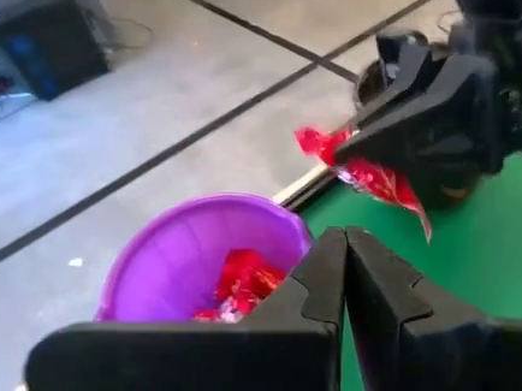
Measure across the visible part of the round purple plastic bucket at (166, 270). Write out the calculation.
True size ~ 15.7 cm
Edge pixels: (101, 303), (288, 211)
Apparent size = sqrt((288 - 101)**2 + (303 - 211)**2) = 208 px
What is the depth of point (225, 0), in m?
3.098
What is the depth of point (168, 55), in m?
2.586
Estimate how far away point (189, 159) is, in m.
1.871
